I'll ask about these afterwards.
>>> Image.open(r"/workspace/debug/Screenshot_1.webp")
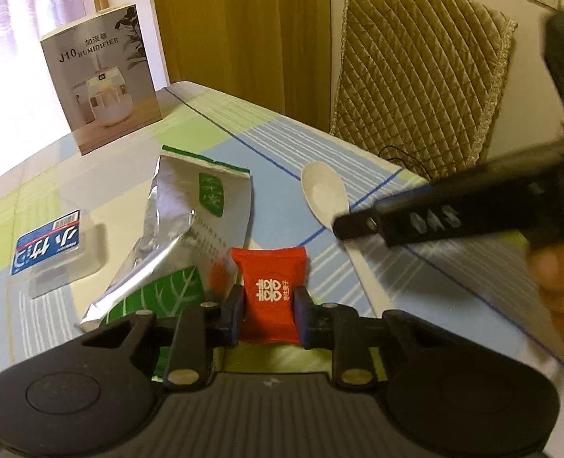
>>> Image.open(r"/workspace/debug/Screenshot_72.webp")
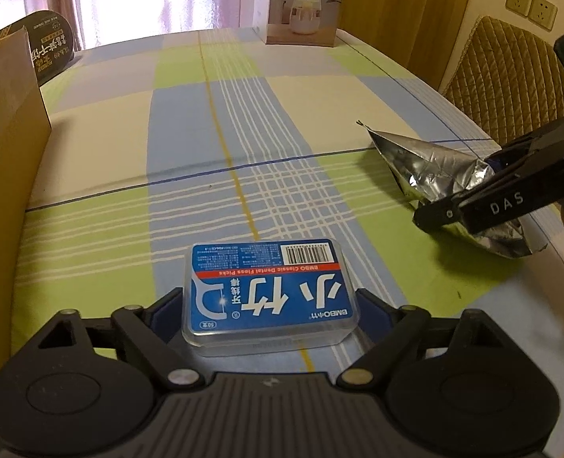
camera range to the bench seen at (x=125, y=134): 9.9 inches
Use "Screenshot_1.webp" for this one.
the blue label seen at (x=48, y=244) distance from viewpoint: 7.1 inches
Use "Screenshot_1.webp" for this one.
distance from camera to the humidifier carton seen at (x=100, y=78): 11.5 inches
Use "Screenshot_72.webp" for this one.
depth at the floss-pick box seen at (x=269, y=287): 5.3 inches
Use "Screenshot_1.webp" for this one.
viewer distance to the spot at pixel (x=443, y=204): 3.7 inches
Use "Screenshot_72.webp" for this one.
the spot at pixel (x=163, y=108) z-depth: 11.1 inches
